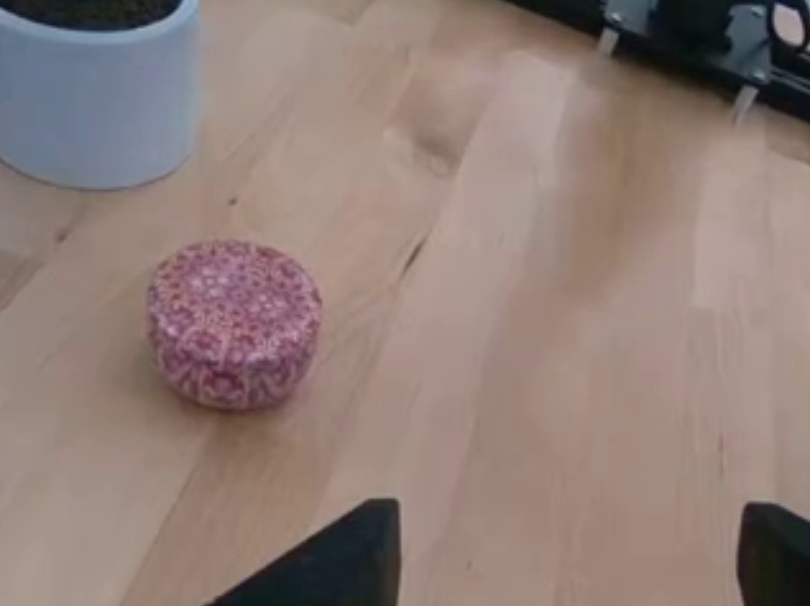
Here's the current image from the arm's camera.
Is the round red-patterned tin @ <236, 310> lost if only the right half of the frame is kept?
Yes
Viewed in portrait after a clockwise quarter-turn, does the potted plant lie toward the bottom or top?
Top
